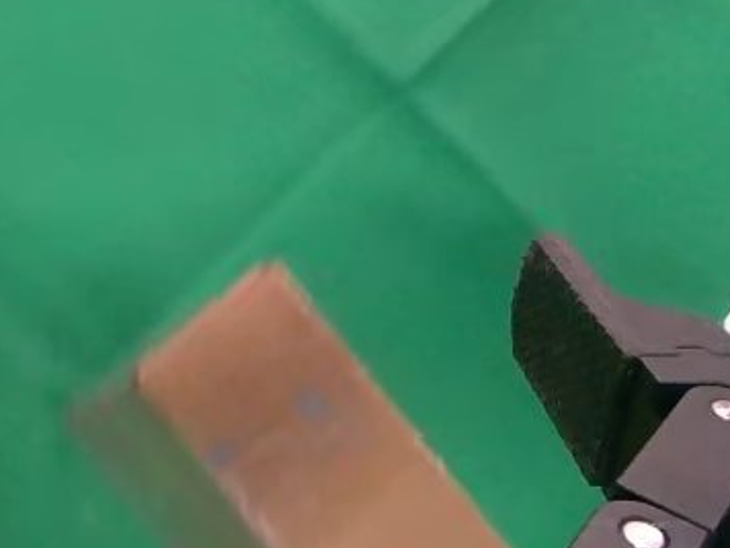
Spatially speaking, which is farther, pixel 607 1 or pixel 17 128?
pixel 607 1

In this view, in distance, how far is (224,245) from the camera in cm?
49.2

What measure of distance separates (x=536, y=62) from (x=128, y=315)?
0.319 metres

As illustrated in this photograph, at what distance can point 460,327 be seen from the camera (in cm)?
54.9

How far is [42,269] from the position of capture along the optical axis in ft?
1.460

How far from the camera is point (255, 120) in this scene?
1.688 ft

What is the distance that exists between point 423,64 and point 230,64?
127mm

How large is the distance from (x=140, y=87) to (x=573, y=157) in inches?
11.13

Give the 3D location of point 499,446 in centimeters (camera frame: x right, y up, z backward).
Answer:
(7.3, -9.8, -54.6)

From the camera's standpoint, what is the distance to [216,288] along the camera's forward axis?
0.484 m

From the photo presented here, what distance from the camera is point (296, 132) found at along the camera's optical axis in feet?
1.722

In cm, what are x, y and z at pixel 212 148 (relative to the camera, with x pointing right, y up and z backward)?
(-8.7, 7.1, -50.0)

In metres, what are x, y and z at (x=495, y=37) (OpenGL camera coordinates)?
(0.081, 0.153, -0.599)

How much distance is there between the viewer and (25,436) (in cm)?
42.9

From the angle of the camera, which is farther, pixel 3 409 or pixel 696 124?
pixel 696 124

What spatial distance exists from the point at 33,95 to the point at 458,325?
0.911 feet

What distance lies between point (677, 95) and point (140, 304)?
399mm

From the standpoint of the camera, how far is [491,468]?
54.1 cm

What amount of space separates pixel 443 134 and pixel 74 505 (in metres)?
0.309

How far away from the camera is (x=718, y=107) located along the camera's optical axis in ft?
2.179
